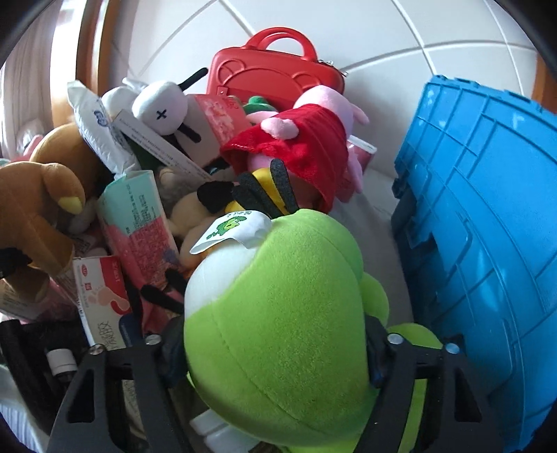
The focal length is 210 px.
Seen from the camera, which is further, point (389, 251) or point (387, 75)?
point (387, 75)

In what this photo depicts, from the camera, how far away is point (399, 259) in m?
0.292

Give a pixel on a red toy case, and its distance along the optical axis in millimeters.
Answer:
(275, 73), 330 millimeters

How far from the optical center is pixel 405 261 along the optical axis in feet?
0.875

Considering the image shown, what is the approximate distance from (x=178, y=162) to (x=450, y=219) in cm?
26.6

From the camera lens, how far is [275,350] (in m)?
0.063

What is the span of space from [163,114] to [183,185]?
7.3 cm

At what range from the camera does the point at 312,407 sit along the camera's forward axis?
0.175 ft

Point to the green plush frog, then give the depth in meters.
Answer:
(279, 314), 0.068 meters

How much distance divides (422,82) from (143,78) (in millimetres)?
911

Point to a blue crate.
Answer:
[487, 227]

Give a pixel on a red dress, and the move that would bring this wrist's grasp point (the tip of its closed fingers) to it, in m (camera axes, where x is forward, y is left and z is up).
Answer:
(306,139), offset (0.015, -0.023, 0.108)

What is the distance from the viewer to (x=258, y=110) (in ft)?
1.037

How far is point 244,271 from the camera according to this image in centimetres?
7.8

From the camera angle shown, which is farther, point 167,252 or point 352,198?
point 352,198

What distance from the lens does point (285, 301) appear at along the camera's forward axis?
0.231 ft

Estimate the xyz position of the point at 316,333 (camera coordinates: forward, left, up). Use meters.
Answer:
(0.066, -0.014, -0.032)

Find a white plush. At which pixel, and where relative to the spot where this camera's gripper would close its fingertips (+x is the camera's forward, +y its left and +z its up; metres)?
(162, 105), offset (0.020, 0.104, 0.159)

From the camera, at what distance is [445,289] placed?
0.473 ft

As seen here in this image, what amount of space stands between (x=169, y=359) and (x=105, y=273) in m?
0.098

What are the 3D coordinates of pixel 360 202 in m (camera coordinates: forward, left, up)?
(0.398, -0.171, 0.071)

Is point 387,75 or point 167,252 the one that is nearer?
point 167,252
